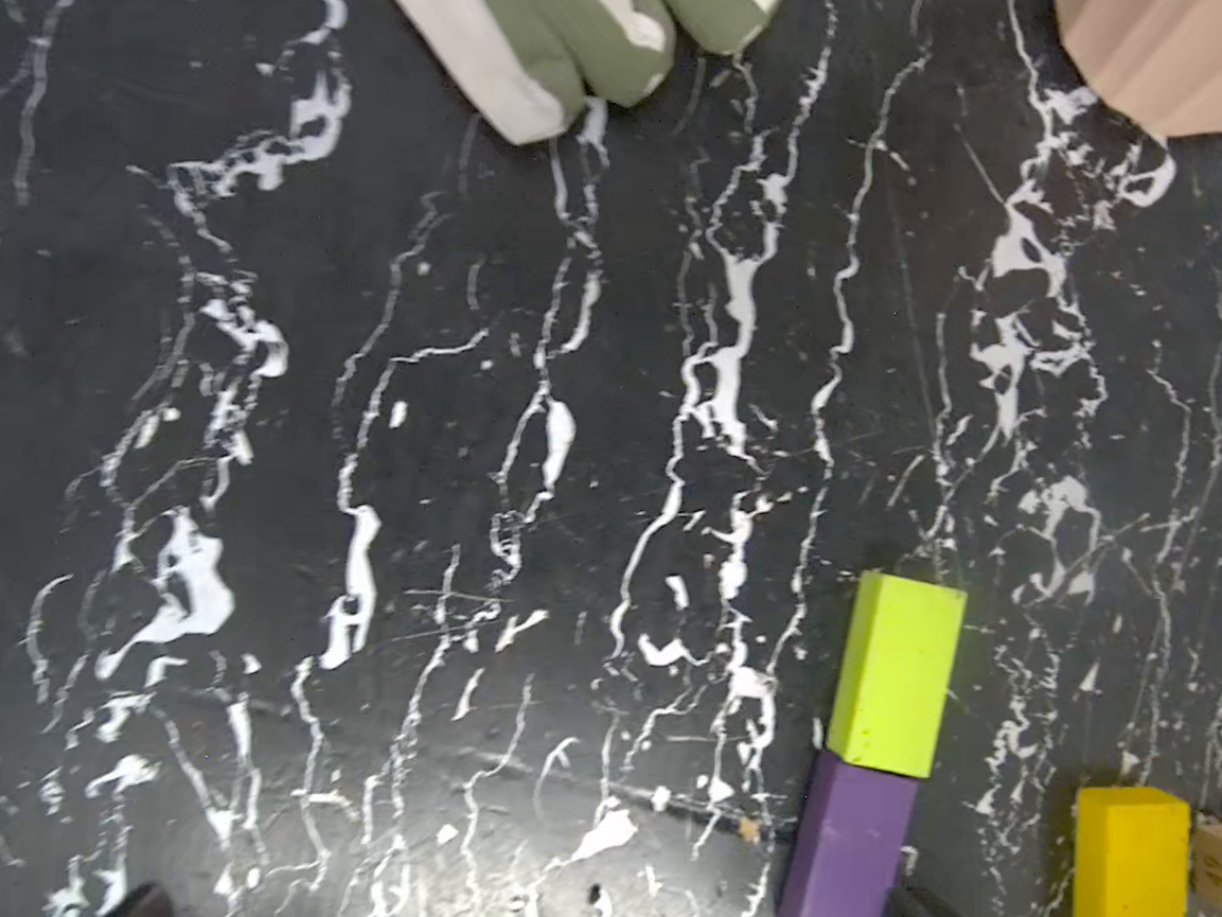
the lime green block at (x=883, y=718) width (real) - 3 cm
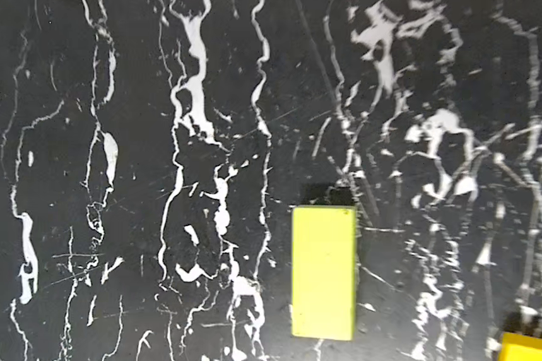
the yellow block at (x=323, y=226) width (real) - 3 cm
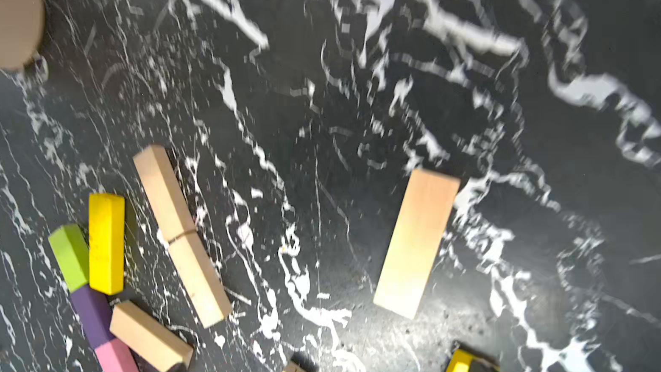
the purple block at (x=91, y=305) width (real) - 4 cm
